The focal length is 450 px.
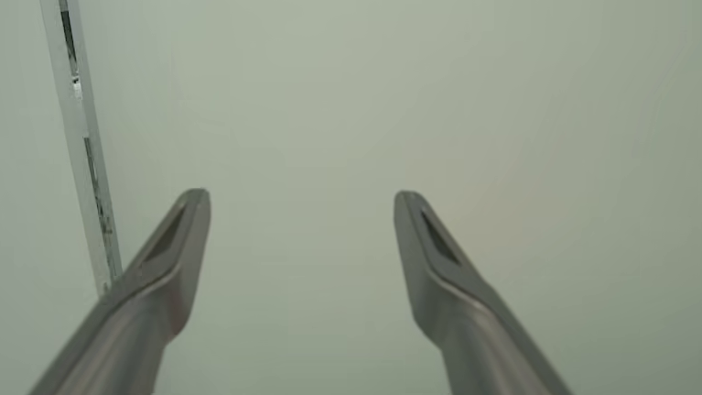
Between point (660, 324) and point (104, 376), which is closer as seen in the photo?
point (104, 376)

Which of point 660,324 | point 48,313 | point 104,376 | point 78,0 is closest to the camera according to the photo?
point 104,376

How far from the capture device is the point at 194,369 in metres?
0.824

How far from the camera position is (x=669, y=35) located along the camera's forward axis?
0.543 metres

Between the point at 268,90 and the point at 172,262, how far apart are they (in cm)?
61.8

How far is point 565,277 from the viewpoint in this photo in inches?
24.98

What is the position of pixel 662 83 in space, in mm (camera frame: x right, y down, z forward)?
(358, -132, 557)

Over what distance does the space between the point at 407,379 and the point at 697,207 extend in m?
0.448

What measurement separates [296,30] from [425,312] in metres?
0.613

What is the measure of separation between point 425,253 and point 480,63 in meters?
0.557

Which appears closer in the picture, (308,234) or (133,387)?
(133,387)

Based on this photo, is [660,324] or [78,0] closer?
[660,324]

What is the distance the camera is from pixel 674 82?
1.816 feet

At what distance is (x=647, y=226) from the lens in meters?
0.597

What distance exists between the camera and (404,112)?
62.9cm

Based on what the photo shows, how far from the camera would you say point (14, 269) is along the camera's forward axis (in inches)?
19.15

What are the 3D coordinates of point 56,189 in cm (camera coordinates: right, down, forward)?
(-37.8, -1.0, 52.6)

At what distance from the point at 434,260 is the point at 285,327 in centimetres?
71.4

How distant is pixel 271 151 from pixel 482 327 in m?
0.636

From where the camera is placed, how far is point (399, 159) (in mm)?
646

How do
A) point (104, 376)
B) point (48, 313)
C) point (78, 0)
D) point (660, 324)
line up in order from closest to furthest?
point (104, 376) → point (48, 313) → point (660, 324) → point (78, 0)

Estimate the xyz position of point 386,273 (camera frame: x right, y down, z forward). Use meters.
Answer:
(0.052, 0.114, 0.692)

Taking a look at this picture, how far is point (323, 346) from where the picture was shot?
74.8 cm
